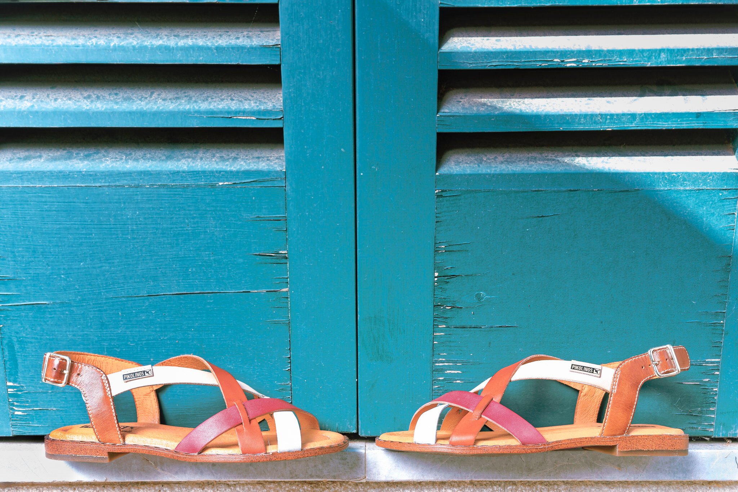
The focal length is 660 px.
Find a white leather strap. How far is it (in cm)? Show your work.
Position in the image: (525, 373)
Opposite edges: (416, 423), (613, 369)
Size in pixels = √((613 − 416)² + (423 − 369)²) = 204 px
Real size ≈ 17.0 cm
Depth = focal length × real size ÷ size in pixels = 660 × 17.0 ÷ 204 = 55.0 cm
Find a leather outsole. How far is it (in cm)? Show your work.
Position in the image: (564, 442)
Opposite edges: (376, 444), (688, 442)
Size in pixels = √((688 − 376)² + (444 − 442)²) = 312 px
Real size ≈ 25.0 cm
Depth = focal length × real size ÷ size in pixels = 660 × 25.0 ÷ 312 = 52.9 cm
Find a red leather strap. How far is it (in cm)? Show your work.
Position in the image: (235, 420)
Opposite edges: (175, 448), (306, 411)
Size in pixels = √((306 − 175)² + (448 − 411)²) = 136 px
Real size ≈ 10.8 cm
Depth = focal length × real size ÷ size in pixels = 660 × 10.8 ÷ 136 = 52.4 cm
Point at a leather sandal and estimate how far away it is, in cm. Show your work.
Position in the image: (556, 436)
Opposite edges: (376, 440), (688, 367)
Size in pixels = √((688 − 376)² + (440 − 367)²) = 320 px
Real size ≈ 26.1 cm
Depth = focal length × real size ÷ size in pixels = 660 × 26.1 ÷ 320 = 53.8 cm
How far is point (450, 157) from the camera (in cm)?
55.2
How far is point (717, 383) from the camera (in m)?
0.58
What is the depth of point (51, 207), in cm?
54.9
